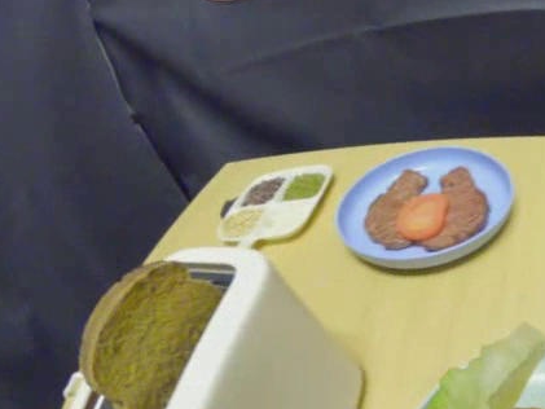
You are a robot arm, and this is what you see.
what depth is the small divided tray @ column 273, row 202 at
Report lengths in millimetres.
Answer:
588 mm.
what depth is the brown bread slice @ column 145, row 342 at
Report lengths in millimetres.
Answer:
226 mm.
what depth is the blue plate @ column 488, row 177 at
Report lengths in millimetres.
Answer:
434 mm.
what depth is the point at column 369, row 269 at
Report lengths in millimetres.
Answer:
426 mm.
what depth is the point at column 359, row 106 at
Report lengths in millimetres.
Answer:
733 mm.
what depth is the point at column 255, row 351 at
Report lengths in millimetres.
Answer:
214 mm.
